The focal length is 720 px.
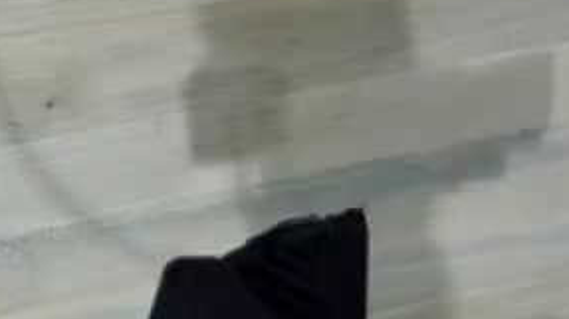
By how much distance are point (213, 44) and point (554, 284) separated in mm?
245

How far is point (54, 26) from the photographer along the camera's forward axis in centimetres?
36.7

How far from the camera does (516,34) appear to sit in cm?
38.0

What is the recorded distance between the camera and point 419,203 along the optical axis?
40.3 centimetres

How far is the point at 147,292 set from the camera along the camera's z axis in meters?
0.409

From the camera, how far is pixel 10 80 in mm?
373

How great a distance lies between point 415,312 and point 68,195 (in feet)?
0.673

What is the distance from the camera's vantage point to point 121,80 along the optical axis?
1.232 ft

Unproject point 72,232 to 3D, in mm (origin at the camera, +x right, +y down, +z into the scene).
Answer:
(-111, 39, 397)

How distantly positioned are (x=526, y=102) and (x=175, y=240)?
20.8 cm

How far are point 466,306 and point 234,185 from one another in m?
0.158

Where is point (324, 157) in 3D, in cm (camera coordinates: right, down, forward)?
(2.2, -0.1, 39.3)

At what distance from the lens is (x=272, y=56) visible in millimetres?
376

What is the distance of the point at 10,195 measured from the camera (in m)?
0.389

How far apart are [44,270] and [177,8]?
0.157 m

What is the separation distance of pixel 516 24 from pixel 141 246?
0.771 ft

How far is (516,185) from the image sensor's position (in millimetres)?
404

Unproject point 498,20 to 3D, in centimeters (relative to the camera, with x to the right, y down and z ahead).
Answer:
(11.5, -7.4, 37.7)
